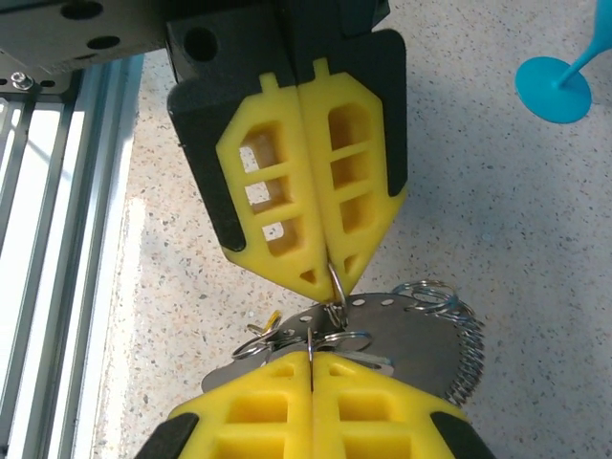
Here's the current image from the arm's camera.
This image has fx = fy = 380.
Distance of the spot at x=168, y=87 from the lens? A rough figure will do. Approximately 31 cm
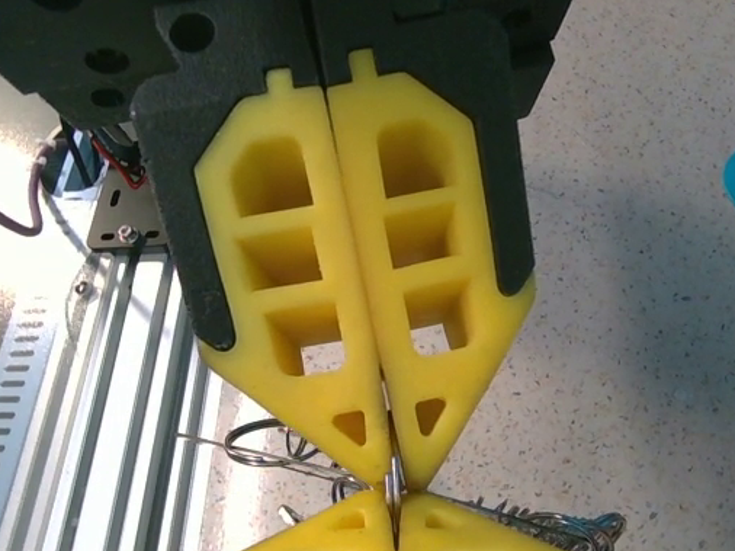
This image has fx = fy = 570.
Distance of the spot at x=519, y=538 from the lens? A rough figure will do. Approximately 7 cm
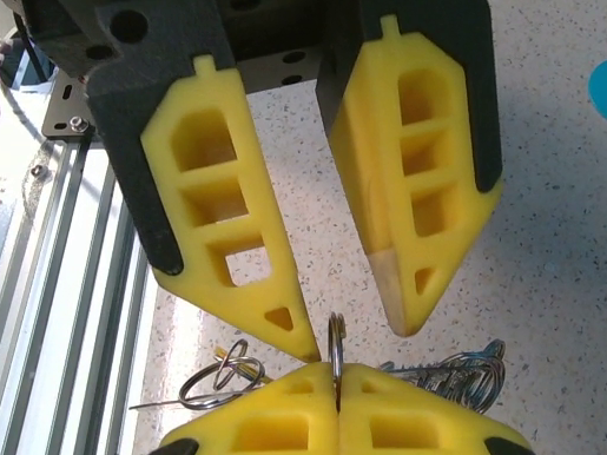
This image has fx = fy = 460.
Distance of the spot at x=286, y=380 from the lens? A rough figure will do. Approximately 8 cm
